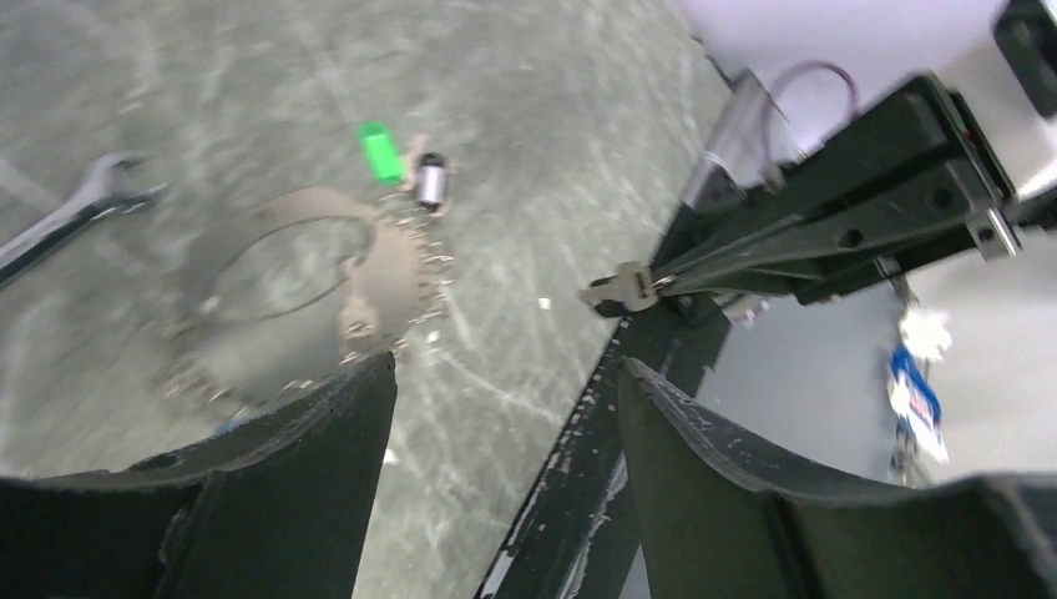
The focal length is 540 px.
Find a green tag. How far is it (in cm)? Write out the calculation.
Pixel: (379, 146)
Opposite edges: (368, 122), (395, 185)
Apparent span = sqrt((395 - 368)^2 + (185 - 122)^2) = 69 px
True span: about 5.0 cm
Depth = focal length * true span / apparent span = 540 * 5.0 / 69 = 39.1 cm
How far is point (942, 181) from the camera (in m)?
0.199
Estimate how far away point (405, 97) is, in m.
0.412
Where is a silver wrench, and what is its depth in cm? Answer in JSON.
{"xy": [100, 199], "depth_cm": 28.9}
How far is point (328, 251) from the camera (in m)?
0.358
